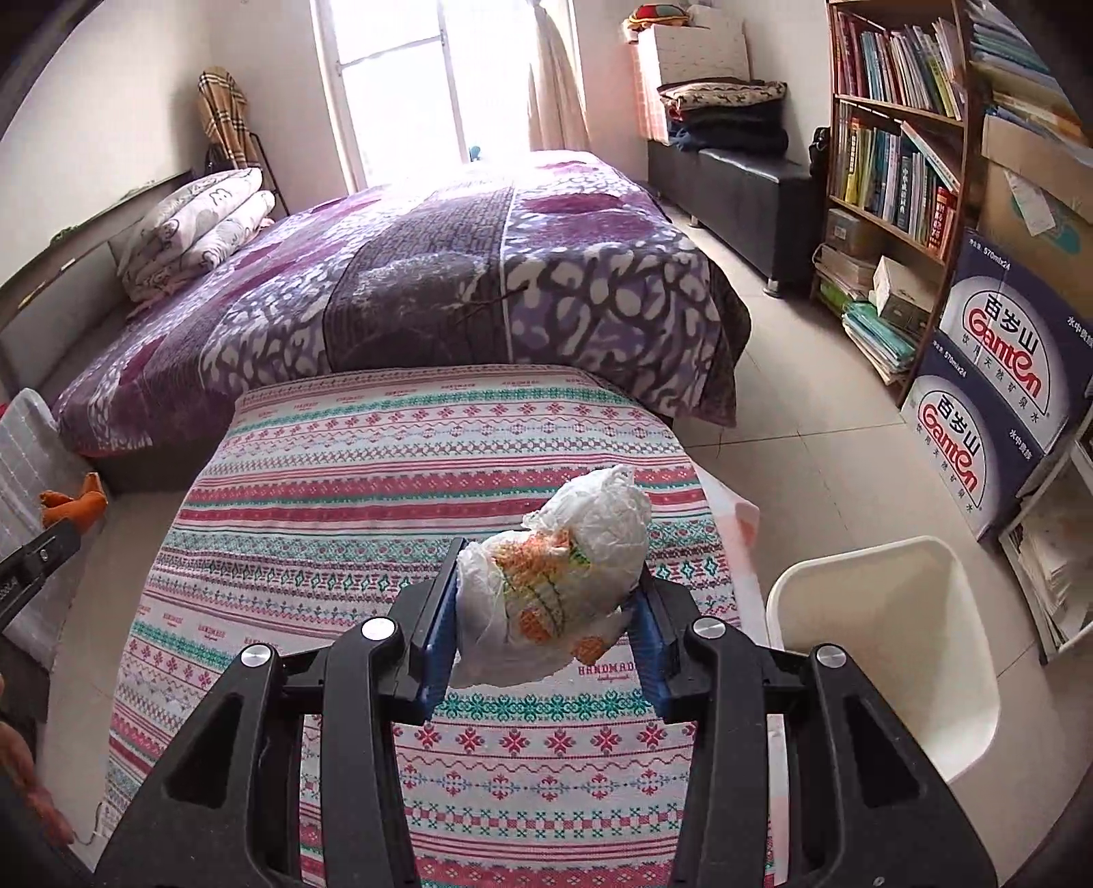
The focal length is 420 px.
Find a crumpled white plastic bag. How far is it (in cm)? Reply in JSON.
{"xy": [557, 581], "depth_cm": 8.9}
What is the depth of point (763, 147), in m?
1.20
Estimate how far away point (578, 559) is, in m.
0.09
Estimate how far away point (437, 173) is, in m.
1.40
